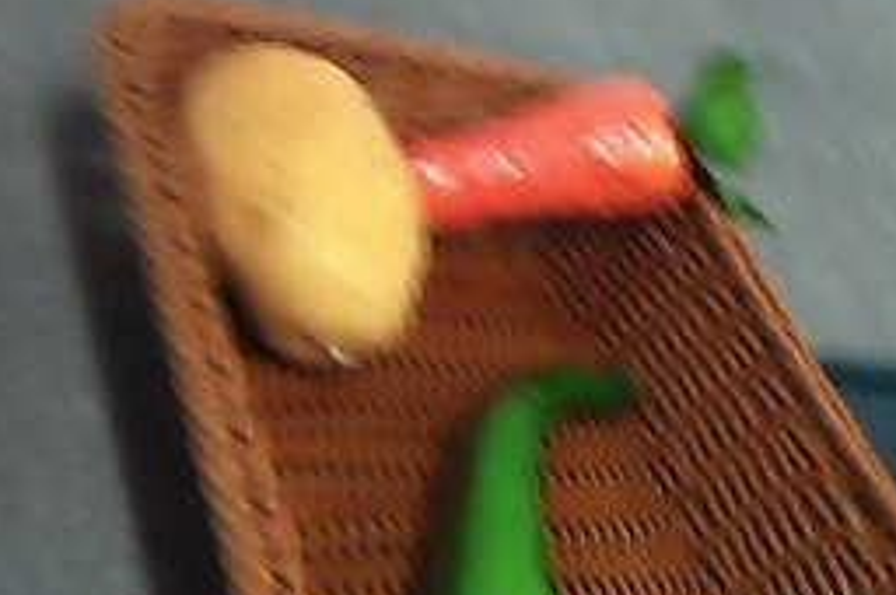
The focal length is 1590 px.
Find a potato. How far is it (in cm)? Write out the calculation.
Location: (313, 194)
Edge pixels: (272, 45), (354, 357)
Span in pixels = sqrt((354 - 272)^2 + (357 - 45)^2) = 323 px
Actual span: about 8.7 cm
Distance from the camera = focal length * actual span / span in pixels = 1590 * 8.7 / 323 = 42.8 cm
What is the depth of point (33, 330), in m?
0.426
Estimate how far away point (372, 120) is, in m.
0.429
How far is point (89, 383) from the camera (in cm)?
42.1
